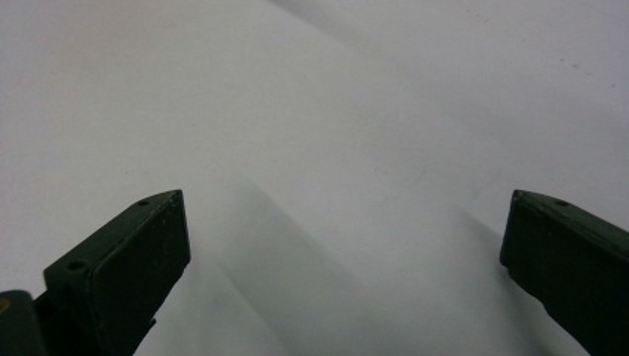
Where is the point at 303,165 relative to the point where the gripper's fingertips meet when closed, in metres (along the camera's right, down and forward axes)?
(-0.013, -0.013, 0.010)

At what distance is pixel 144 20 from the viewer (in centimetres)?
17.3

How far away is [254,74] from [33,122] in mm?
103

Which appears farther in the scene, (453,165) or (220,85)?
(220,85)

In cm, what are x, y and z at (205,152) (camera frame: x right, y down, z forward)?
(-4.3, -1.1, 12.9)

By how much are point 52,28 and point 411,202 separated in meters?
0.21

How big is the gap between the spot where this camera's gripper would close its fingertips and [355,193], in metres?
0.007

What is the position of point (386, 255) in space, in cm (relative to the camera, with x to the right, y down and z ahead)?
(2.4, 2.5, 10.4)

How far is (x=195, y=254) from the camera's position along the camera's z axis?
11.0 centimetres

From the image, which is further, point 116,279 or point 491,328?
point 491,328

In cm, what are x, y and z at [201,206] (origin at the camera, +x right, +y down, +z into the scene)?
(-4.1, 1.0, 11.8)

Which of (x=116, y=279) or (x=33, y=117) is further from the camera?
(x=33, y=117)

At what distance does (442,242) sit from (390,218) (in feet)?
0.06

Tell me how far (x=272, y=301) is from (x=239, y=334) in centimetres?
1.3

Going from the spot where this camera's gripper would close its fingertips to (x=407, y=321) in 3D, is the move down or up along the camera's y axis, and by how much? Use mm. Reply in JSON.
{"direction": "down", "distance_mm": 34}

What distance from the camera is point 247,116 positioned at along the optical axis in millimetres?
136

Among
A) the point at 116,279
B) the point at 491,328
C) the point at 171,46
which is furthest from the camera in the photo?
the point at 171,46

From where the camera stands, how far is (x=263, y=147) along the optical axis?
12.8 centimetres

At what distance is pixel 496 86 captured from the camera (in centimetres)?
13.1

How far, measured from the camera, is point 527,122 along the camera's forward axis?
4.81 inches

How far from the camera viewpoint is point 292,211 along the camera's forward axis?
11.4 cm

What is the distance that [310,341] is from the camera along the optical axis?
9.5 centimetres

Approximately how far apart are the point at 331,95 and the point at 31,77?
15.1cm

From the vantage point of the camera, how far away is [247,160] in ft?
0.41

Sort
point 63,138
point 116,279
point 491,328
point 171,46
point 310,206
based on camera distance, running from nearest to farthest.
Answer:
point 116,279, point 491,328, point 310,206, point 63,138, point 171,46

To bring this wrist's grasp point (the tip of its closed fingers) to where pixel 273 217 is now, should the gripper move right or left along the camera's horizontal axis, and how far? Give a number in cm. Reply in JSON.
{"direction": "left", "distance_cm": 2.3}

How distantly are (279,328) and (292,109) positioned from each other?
84 mm
